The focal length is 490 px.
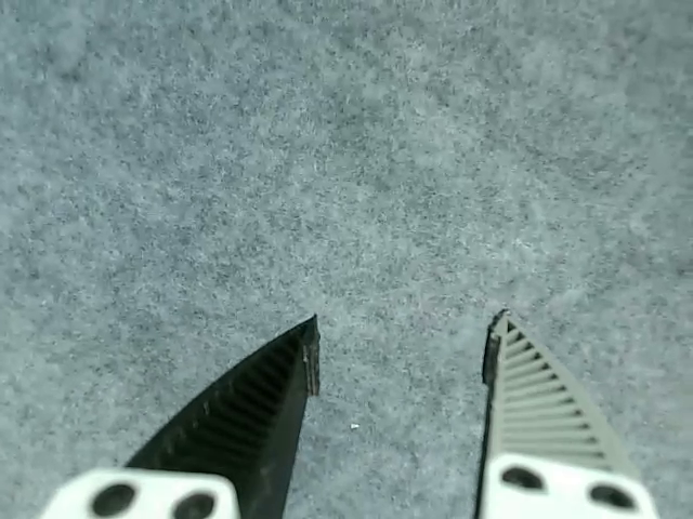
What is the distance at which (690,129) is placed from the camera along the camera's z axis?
161mm

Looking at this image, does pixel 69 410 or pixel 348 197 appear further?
pixel 69 410

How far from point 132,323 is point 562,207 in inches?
6.38

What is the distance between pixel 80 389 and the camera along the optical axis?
7.60 inches

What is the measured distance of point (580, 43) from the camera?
159 mm

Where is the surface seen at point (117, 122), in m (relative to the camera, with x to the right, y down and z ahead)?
(-0.080, -0.048, 0.173)

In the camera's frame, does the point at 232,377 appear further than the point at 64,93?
No

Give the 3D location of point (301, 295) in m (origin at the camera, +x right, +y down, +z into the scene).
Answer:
(-0.016, 0.013, 0.181)

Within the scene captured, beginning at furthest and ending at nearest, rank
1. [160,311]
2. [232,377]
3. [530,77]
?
1. [160,311]
2. [530,77]
3. [232,377]

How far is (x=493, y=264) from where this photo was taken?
0.569 ft

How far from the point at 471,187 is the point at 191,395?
13.1cm

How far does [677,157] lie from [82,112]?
0.204m

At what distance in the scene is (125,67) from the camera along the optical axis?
169 millimetres

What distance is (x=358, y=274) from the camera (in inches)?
6.99

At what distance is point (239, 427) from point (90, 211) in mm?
124

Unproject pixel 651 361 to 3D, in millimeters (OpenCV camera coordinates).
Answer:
(110, 37, 177)

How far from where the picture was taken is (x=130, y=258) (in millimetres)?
181

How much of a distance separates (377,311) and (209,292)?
63mm

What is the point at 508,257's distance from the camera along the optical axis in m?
0.173

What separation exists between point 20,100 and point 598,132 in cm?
20.0

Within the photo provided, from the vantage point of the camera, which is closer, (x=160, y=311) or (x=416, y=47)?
(x=416, y=47)

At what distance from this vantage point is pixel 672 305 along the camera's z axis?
6.79 inches

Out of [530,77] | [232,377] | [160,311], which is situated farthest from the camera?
[160,311]
